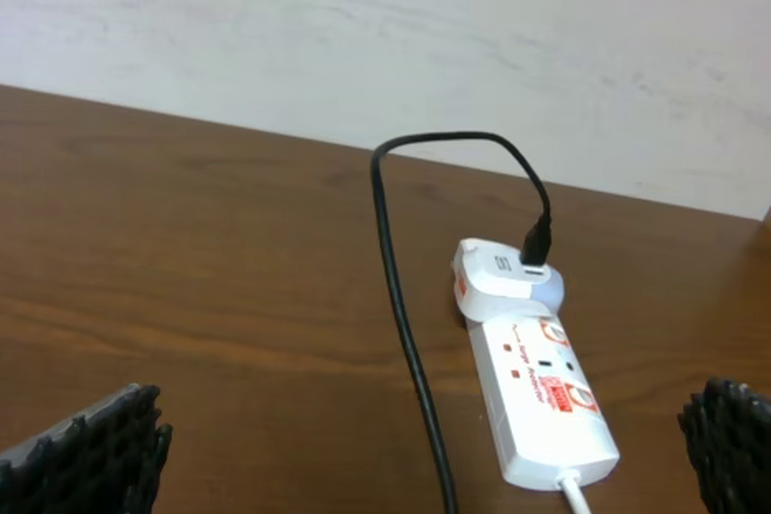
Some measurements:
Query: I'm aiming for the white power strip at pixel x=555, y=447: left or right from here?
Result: Hmm, right.
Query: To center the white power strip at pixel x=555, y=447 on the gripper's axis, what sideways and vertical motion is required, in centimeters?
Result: You'd move 7 cm right and 15 cm down.
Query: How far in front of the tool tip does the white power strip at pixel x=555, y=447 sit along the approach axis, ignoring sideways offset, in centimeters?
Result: 14 cm from the fingertips.
